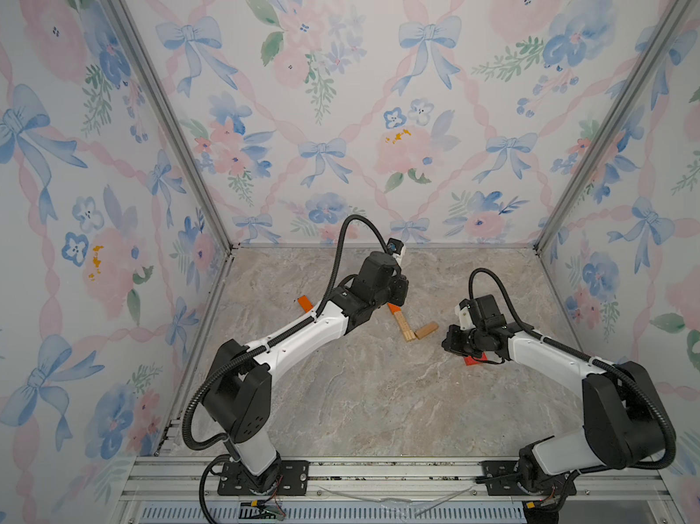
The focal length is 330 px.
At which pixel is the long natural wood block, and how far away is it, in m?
(405, 328), 1.003 m
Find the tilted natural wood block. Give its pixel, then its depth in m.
(427, 329), 1.004 m
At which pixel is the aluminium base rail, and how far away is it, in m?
(432, 492), 0.745 m
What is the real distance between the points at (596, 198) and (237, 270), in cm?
118.2
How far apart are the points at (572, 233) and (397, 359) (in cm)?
72.6
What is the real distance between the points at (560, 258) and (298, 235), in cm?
95.5
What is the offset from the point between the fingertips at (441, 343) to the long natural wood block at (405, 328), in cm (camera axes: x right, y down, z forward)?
-9.0, -3.0, 8.2
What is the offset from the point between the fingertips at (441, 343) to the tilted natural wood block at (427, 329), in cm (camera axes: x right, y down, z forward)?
-2.5, -2.6, 8.3
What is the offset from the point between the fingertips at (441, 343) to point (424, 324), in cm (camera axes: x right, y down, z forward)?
-2.9, -4.1, 10.0
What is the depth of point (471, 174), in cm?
104.9
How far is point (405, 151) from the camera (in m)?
0.992
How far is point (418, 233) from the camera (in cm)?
123.3
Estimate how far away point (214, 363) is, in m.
0.476
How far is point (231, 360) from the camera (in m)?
0.485
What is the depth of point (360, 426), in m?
0.839
